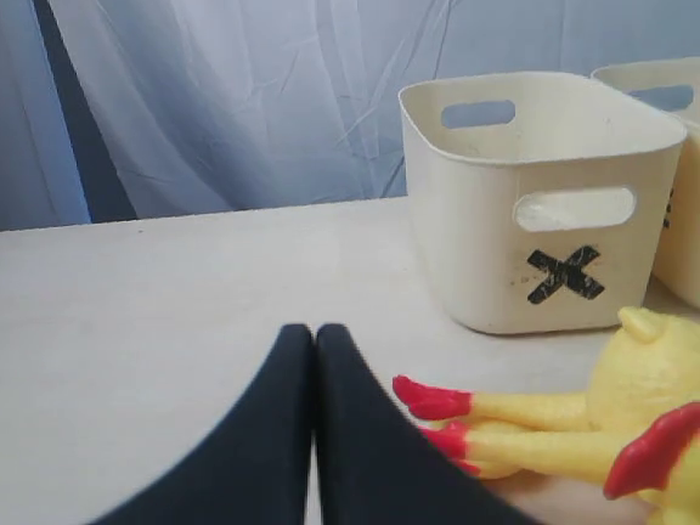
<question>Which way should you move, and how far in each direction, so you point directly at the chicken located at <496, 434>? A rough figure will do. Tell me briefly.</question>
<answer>9 cm right and 14 cm down.</answer>
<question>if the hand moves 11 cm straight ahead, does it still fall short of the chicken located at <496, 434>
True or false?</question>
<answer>true</answer>
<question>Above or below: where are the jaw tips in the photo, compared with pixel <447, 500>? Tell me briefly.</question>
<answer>In the photo, the jaw tips are above pixel <447, 500>.</answer>
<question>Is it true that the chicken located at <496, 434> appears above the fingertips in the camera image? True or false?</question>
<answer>False.</answer>
